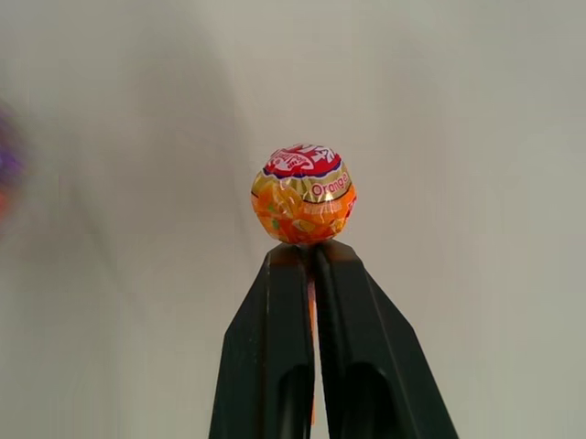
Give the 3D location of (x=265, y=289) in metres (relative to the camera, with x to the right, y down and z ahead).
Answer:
(-0.004, 0.014, 0.071)

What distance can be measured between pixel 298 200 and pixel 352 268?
2.1cm

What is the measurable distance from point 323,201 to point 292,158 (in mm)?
14

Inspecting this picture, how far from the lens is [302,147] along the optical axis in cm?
9.5

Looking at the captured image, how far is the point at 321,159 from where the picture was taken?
0.299 feet

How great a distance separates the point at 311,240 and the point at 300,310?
0.088 feet

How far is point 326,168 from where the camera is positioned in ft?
0.29

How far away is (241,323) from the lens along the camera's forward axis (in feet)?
0.22

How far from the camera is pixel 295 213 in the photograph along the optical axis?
0.09 m

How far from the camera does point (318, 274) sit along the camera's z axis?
0.08m

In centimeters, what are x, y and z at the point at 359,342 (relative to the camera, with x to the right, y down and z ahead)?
(1.2, 2.1, 6.1)

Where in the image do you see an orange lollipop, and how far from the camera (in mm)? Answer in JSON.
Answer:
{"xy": [303, 193], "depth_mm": 87}

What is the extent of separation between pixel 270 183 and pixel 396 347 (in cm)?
4.8

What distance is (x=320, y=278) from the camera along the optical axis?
0.08 meters

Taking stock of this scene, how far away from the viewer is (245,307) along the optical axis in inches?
2.76
